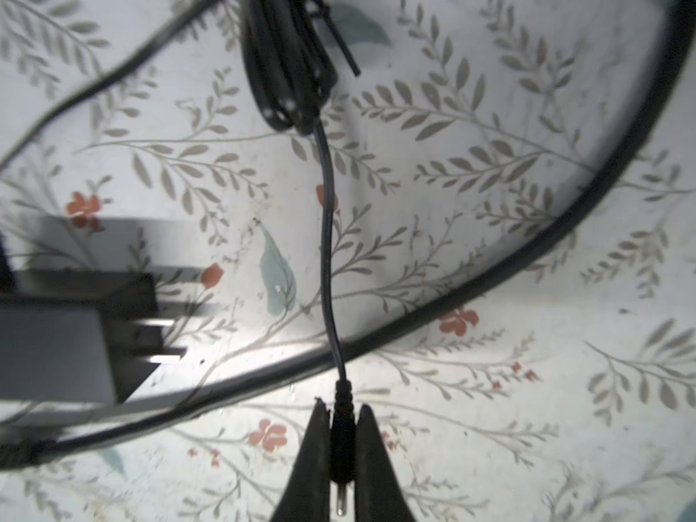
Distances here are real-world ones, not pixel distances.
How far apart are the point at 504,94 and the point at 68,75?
138 millimetres

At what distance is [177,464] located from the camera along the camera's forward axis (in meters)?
0.13

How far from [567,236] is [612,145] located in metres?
0.03

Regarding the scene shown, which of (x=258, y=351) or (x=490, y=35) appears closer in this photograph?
(x=490, y=35)

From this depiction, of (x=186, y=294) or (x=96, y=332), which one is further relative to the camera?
(x=186, y=294)

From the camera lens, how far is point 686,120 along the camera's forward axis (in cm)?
9.5

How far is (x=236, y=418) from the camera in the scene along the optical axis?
123mm

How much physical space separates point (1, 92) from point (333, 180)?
0.11 meters

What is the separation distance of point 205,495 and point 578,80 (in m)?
0.21

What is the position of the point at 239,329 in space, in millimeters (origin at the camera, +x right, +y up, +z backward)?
(-42, -25, -113)

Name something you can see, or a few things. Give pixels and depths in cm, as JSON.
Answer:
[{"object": "black power adapter", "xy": [41, 343], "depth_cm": 8.5}, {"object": "small black barrel plug", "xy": [343, 439], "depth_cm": 7.9}]

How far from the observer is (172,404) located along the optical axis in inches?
4.77

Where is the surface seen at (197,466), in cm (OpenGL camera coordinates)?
(-6.6, -8.4, -12.9)

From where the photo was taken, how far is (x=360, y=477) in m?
0.07

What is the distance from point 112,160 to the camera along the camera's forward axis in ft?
0.32

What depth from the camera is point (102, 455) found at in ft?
0.42

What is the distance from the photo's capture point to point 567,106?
0.307 ft
